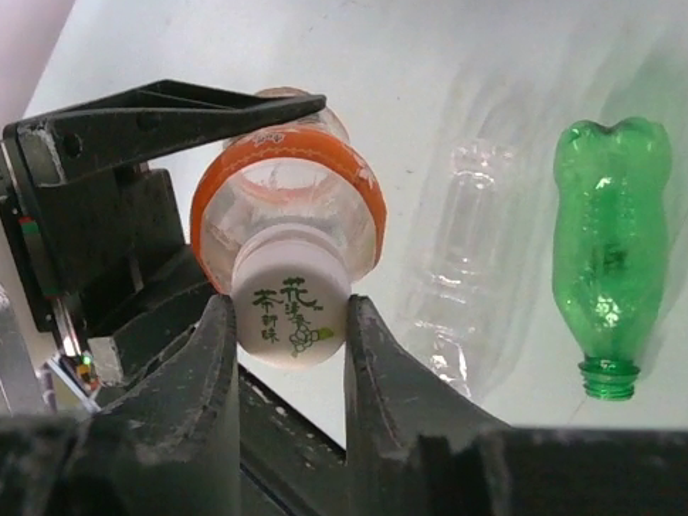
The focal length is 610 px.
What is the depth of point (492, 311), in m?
0.406
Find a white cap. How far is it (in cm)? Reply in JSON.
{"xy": [288, 272], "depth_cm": 13.8}
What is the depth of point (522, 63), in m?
0.425
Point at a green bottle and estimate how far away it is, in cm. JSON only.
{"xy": [610, 159], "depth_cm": 33.3}
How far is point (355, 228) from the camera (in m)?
0.181
